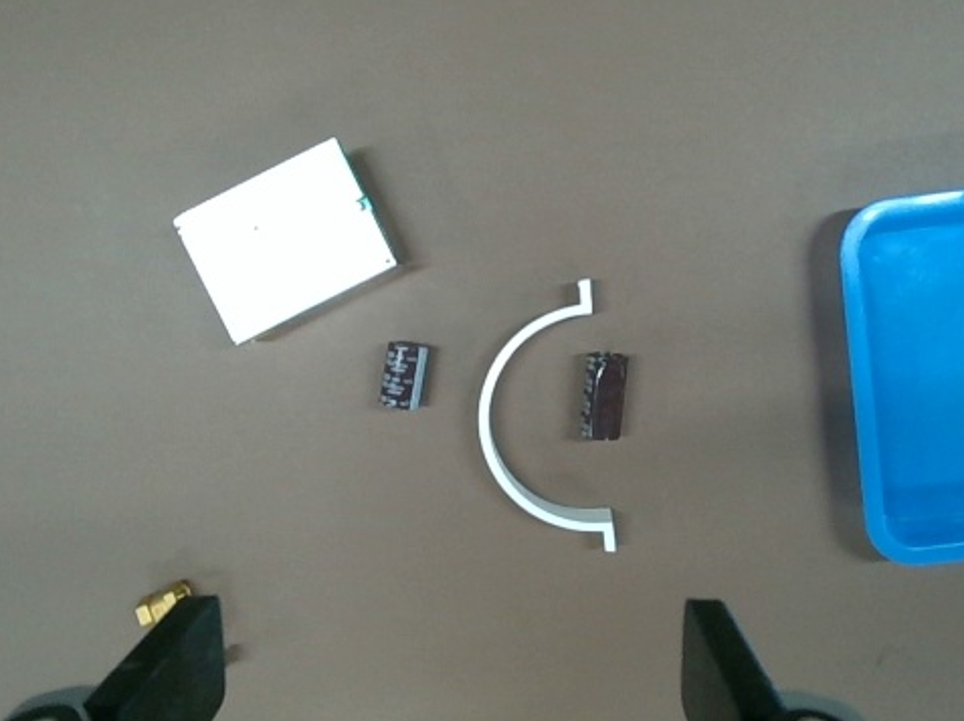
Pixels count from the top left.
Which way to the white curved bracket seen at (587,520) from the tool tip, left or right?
I'd say right.

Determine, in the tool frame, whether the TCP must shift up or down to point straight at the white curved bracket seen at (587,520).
Move the gripper down.

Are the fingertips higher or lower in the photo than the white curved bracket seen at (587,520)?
The fingertips are lower in the photo.

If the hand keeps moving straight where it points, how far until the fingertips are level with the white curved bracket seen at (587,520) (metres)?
0.404 metres more.

